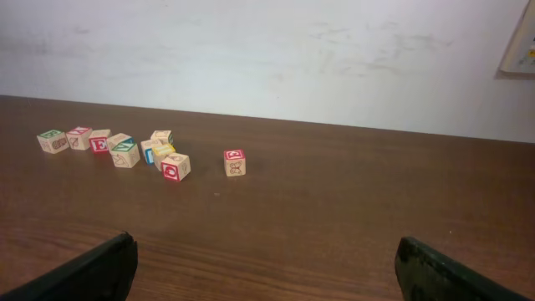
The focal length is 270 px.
In the left-right direction, the red-lettered pale wooden cube near column 235, row 155 is displaced from the claw by 4.8 centimetres to the left.
The distance between the lens and the red-lettered pale wooden cube near column 235, row 155 is 42.1 centimetres.
